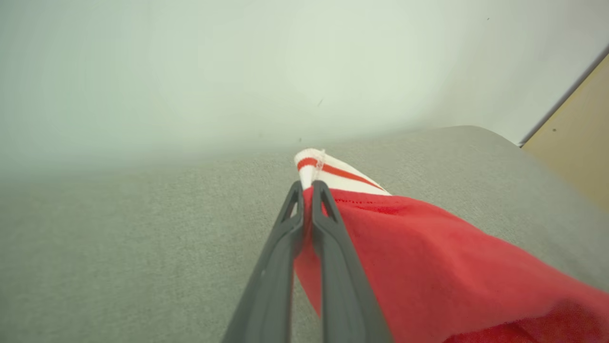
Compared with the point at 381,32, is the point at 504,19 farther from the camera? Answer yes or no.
yes
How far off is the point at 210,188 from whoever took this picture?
24.1 cm
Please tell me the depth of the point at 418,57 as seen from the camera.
47.7 cm
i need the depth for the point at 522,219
28.7 cm
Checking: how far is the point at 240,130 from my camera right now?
41.1 cm
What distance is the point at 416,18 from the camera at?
41.2 cm
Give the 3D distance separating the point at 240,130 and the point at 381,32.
30.2 cm
